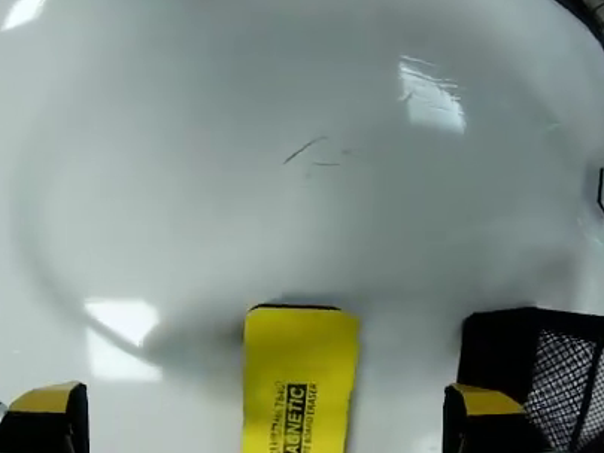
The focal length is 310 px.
Prompt: How far is the eraser at column 299, row 404 located from the spot at pixel column 469, row 191 (cm)?
Response: Roughly 15.4 cm

Prompt: Is it the case that the spot at pixel column 404, row 185 lies farther from the camera than the eraser at column 299, row 404? Yes or no?
Response: Yes

Prompt: Range to the spot at pixel column 415, row 58 (cm)?
Response: Roughly 18.3 cm

Prompt: Measure how far the spot at pixel column 111, row 94 and the spot at pixel column 131, row 99 are from each other. Give it in cm.
Response: Roughly 1.6 cm

Prompt: Let me know the depth of the spot at pixel column 76, row 70. Give it in cm.
Response: Roughly 15.1 cm

Prompt: how far away is the spot at pixel column 131, row 99 from the camera in this shot
Give it in cm.
Response: Roughly 15.3 cm

Prompt: How far away does the spot at pixel column 245, row 82 sit from the point where this was shot (cm)?
Response: Roughly 16.3 cm

